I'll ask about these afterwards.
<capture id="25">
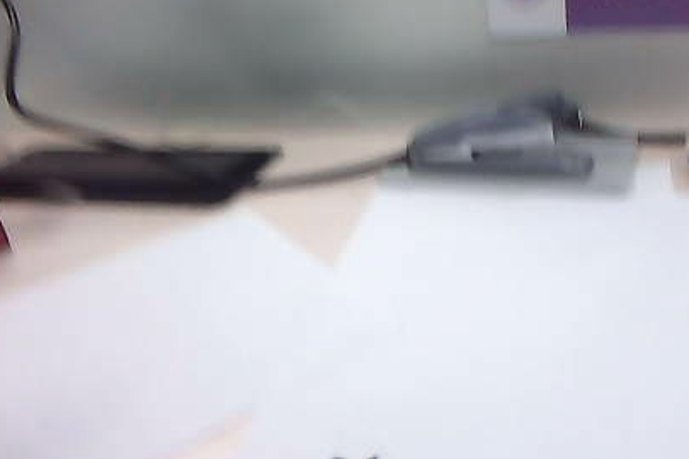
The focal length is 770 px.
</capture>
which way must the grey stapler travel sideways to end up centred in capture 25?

left

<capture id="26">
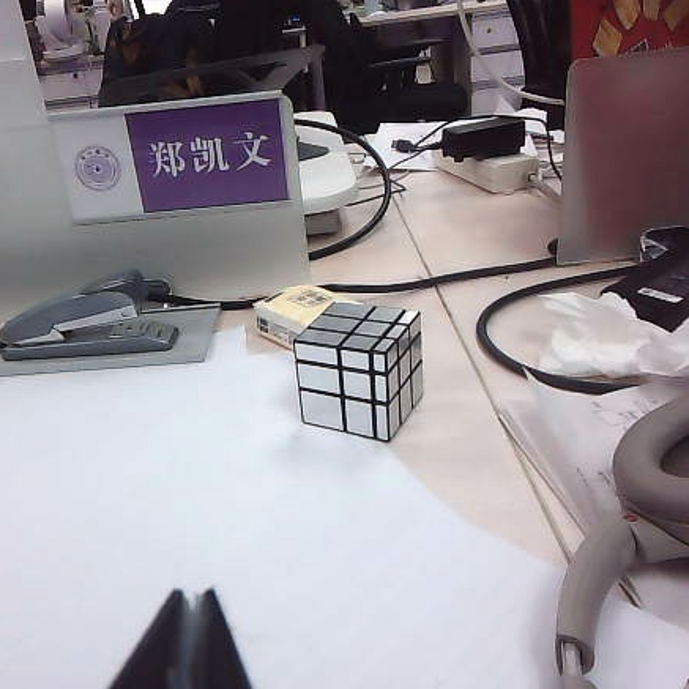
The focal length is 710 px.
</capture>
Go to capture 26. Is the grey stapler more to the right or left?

left

